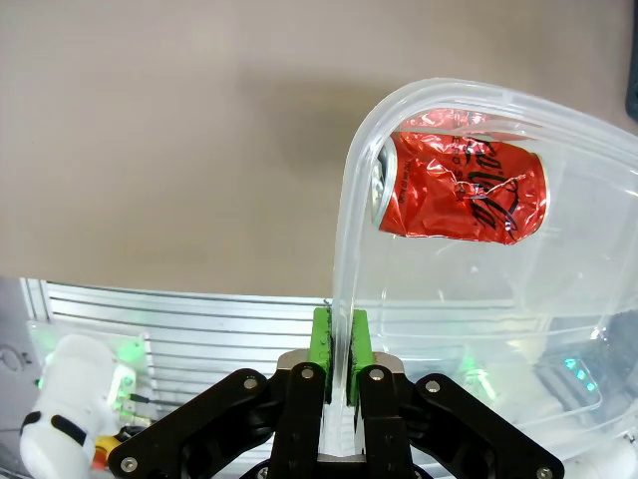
**Between the spot at pixel (84,150) and the spot at pixel (197,173), how far is it (centimetres)? Reply in plain English.**
The segment joining the spot at pixel (197,173) and the spot at pixel (84,150) has a length of 11.2 cm.

**Which one is farther, camera-wise: the spot at pixel (208,140) or the spot at pixel (236,270)? Reply in plain English.**
Checking the spot at pixel (208,140) against the spot at pixel (236,270), the farther from the camera turns out to be the spot at pixel (236,270).

**More than 20 cm between the camera and the spot at pixel (114,245)?**
yep

**Would the spot at pixel (84,150) be farther from the viewpoint than the spot at pixel (234,230)?**
nope

**distance camera the spot at pixel (164,48)
(in centimetres) Reply in plain English.**
The z-distance from the camera to the spot at pixel (164,48) is 27.0 cm.

**Less than 20 cm from the camera: is that where the spot at pixel (197,173) is?**
nope

**How far is the spot at pixel (234,230) located from the spot at pixel (114,245) (centimetres)? Reply in plain English.**
The actual distance between the spot at pixel (234,230) and the spot at pixel (114,245) is close to 12.2 cm.

